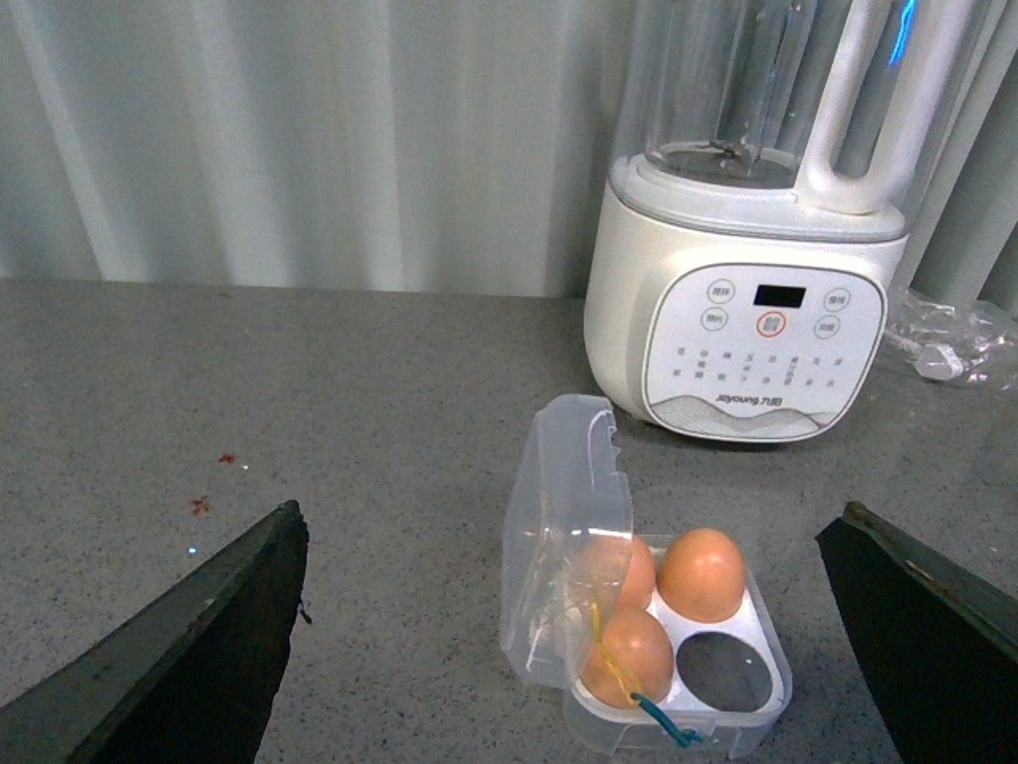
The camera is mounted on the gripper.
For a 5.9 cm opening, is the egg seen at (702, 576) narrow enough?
Yes.
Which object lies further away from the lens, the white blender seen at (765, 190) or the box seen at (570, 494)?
The white blender.
